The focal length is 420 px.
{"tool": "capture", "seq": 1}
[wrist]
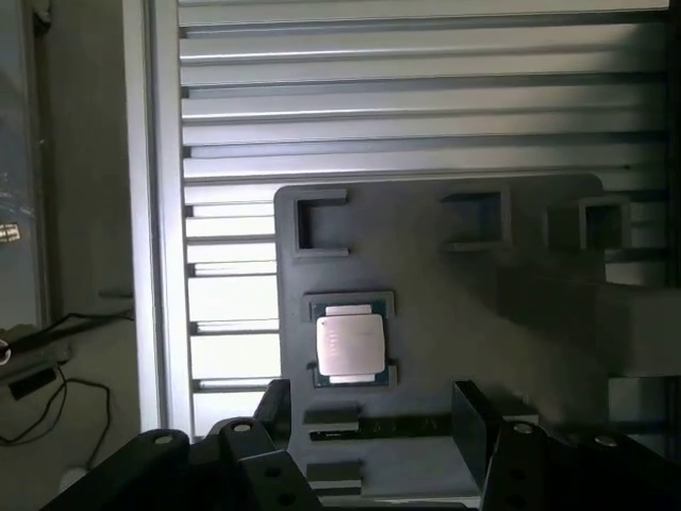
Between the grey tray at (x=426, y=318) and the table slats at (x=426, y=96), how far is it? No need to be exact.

15 cm

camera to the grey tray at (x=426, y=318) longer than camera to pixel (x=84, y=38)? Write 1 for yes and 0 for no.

0

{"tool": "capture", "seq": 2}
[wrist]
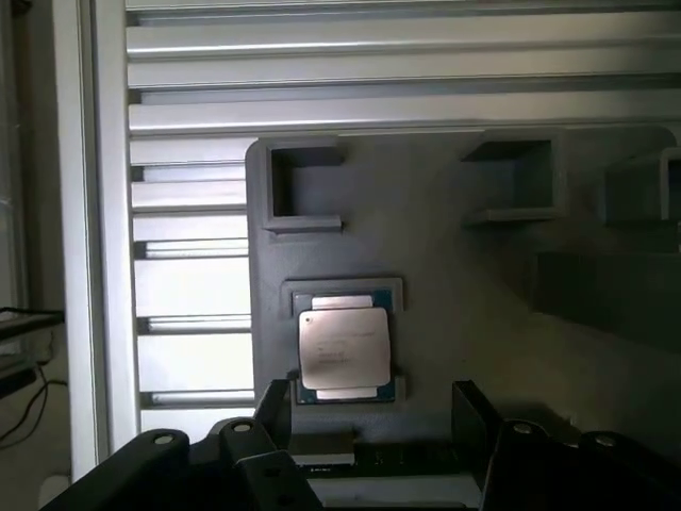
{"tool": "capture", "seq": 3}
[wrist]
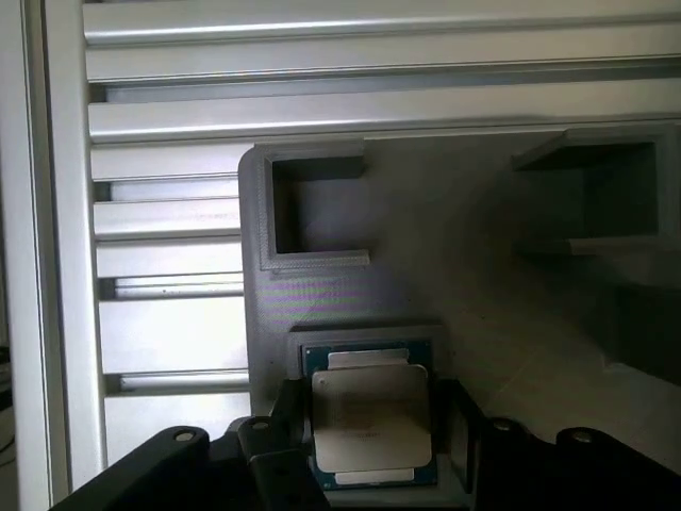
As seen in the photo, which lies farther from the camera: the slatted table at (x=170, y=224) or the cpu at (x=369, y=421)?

The slatted table

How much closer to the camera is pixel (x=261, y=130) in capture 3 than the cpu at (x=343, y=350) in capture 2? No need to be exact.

3 cm

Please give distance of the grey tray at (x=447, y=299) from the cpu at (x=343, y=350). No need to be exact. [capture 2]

6 cm

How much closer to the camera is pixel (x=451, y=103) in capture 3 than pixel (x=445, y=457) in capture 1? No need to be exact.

11 cm

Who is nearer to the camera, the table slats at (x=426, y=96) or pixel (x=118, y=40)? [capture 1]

The table slats at (x=426, y=96)

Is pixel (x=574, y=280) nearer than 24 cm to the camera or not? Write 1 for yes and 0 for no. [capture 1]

1

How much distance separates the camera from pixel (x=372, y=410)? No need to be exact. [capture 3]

15 cm

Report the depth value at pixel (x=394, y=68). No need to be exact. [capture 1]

28 cm

